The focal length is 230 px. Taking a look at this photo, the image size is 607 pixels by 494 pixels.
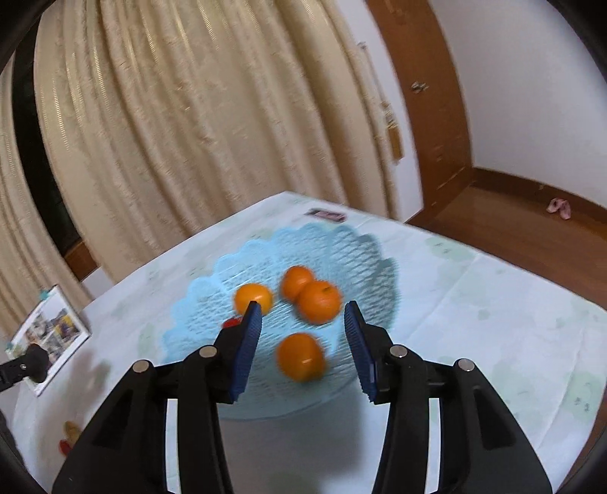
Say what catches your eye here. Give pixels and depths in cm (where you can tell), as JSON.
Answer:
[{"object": "oranges", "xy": [319, 302], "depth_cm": 19.5}, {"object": "red fruit", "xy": [230, 324]}]

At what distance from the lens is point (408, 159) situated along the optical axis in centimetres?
120.6

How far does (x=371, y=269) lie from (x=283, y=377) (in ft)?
0.390

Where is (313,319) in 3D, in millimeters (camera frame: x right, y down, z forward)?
(10, 61, 198)

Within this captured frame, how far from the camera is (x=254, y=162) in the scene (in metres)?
0.778

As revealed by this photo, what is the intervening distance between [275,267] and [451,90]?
6.789 ft

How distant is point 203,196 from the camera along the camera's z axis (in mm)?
734

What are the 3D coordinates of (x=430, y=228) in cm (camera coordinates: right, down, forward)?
(92.0, -15.0, 148.4)

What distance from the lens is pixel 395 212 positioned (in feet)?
3.286

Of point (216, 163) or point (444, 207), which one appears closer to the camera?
point (216, 163)

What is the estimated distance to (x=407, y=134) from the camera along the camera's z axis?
3.762 ft

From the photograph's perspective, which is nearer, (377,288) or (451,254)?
(377,288)

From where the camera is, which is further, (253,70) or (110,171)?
(253,70)

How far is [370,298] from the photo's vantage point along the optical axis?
0.189 meters

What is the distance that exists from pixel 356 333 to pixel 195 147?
0.737 meters

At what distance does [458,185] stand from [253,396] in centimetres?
213.8

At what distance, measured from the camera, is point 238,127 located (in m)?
0.707

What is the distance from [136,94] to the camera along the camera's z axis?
41.9cm
